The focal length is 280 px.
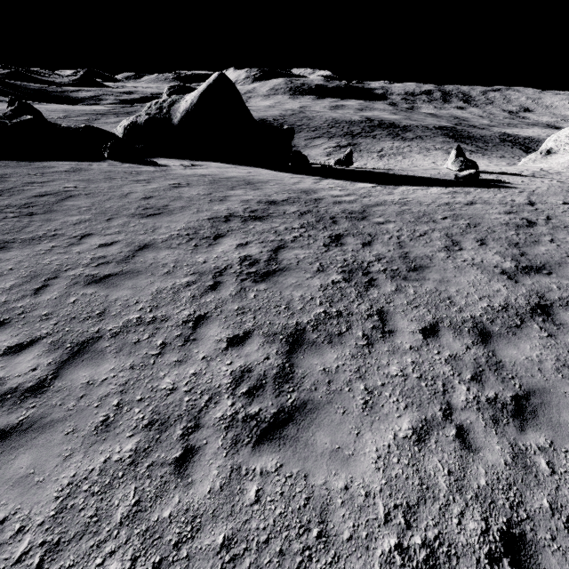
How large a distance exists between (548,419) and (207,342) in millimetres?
6026

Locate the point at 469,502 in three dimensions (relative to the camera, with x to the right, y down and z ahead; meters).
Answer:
(2.37, 2.79, 3.64)

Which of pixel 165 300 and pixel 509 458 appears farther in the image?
pixel 165 300

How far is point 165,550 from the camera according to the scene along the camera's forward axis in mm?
3164

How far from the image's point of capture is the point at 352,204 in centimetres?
1288

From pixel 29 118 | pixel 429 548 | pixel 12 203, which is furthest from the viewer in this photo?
pixel 29 118

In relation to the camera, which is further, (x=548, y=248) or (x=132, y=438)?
(x=548, y=248)

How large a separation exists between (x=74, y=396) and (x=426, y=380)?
19.8ft

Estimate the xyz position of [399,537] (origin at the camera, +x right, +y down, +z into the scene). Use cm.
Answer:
(135, 296, 333)

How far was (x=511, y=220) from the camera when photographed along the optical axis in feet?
38.4

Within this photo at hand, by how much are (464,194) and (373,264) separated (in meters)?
10.4

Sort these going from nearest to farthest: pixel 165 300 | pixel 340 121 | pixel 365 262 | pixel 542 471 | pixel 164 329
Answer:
pixel 542 471, pixel 164 329, pixel 165 300, pixel 365 262, pixel 340 121

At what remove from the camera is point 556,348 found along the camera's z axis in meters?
5.92

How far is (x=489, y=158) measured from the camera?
44844 millimetres

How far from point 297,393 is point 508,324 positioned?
524cm

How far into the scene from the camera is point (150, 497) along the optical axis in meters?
3.57

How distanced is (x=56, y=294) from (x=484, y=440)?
8987mm

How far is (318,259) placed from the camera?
8.56 m

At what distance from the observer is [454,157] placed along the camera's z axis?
2247cm

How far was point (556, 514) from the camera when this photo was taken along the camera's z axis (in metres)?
3.57

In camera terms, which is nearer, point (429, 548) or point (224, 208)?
point (429, 548)

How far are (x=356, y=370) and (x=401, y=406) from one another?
37.0 inches

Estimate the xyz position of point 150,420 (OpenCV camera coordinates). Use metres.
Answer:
(-2.05, 2.09, 4.37)
